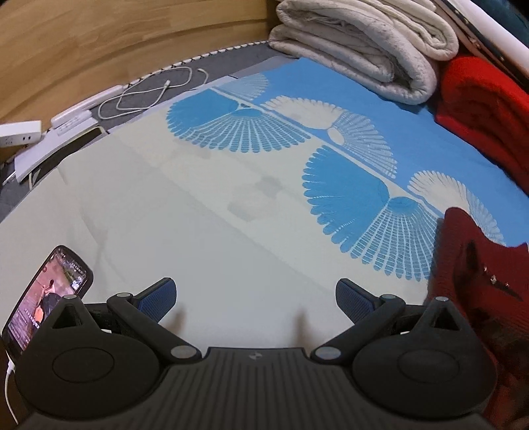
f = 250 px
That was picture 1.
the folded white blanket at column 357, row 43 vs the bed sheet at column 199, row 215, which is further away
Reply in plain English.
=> For the folded white blanket at column 357, row 43 versus the bed sheet at column 199, row 215, the deeper object is the folded white blanket.
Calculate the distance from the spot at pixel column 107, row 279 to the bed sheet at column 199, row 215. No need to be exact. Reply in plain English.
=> The spot at pixel column 107, row 279 and the bed sheet at column 199, row 215 are 0.13 meters apart.
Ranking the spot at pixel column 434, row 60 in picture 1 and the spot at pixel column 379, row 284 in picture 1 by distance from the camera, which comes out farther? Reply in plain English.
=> Measured from the camera, the farther of the spot at pixel column 434, row 60 in picture 1 and the spot at pixel column 379, row 284 in picture 1 is the spot at pixel column 434, row 60 in picture 1.
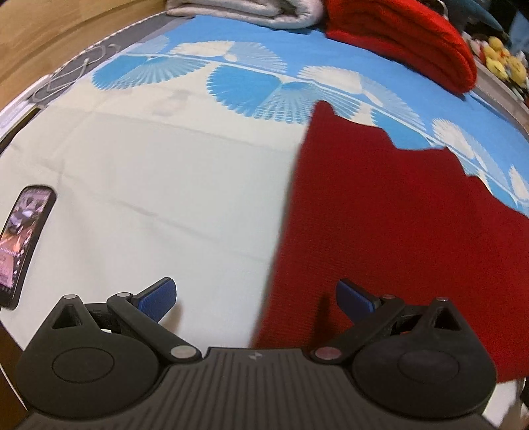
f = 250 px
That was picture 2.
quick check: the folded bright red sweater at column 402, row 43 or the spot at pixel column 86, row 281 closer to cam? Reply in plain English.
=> Of the folded bright red sweater at column 402, row 43 and the spot at pixel column 86, row 281, the shallower in depth is the spot at pixel column 86, row 281.
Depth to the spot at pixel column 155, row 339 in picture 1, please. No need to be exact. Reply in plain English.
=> Seen from the camera, the spot at pixel column 155, row 339 in picture 1 lies at a depth of 0.07 meters.
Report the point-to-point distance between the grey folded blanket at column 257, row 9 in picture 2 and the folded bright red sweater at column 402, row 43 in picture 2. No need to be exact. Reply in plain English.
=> The 3D distance between the grey folded blanket at column 257, row 9 in picture 2 and the folded bright red sweater at column 402, row 43 in picture 2 comes to 0.47 meters.
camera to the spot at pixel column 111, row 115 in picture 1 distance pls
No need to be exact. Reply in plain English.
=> The depth of the spot at pixel column 111, row 115 in picture 1 is 0.41 meters.
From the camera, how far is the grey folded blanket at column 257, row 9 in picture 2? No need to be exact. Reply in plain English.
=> The distance between the camera and the grey folded blanket at column 257, row 9 in picture 2 comes out to 0.56 meters.
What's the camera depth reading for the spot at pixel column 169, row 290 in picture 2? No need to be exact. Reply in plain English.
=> The depth of the spot at pixel column 169, row 290 in picture 2 is 0.13 meters.
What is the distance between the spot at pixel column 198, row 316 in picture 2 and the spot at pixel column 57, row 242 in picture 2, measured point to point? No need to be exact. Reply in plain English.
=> The direct distance between the spot at pixel column 198, row 316 in picture 2 and the spot at pixel column 57, row 242 in picture 2 works out to 0.18 meters.
